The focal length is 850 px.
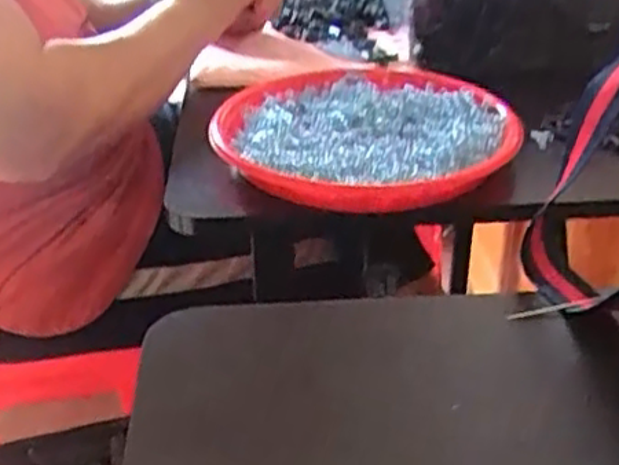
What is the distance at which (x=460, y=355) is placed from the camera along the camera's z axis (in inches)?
17.80

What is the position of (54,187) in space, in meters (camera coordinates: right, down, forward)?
(-0.236, -0.041, 0.793)

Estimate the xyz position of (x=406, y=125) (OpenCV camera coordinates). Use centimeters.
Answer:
(7.9, -8.7, 69.1)

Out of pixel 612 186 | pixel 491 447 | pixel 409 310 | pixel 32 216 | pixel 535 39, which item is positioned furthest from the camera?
pixel 535 39

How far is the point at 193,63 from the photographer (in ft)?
2.780

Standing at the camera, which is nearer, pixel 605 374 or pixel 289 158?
pixel 605 374

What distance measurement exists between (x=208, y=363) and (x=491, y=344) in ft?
0.510

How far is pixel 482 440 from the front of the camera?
419 millimetres

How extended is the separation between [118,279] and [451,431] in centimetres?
60.2

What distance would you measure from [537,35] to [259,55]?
294mm

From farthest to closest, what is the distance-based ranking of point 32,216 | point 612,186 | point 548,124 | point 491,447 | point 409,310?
1. point 32,216
2. point 548,124
3. point 612,186
4. point 409,310
5. point 491,447

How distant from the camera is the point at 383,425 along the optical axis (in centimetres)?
42.9

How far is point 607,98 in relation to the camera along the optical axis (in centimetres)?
49.4

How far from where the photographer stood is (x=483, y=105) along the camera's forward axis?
721 mm

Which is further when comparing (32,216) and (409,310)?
(32,216)

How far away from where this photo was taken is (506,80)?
3.129 feet

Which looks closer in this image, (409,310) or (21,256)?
(409,310)

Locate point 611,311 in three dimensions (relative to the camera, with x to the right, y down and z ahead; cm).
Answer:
(17.0, 4.4, 47.1)

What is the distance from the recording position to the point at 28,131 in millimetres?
700

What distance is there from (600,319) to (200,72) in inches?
19.75

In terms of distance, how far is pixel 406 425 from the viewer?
429 mm

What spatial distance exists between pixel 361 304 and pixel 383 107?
26.0 centimetres
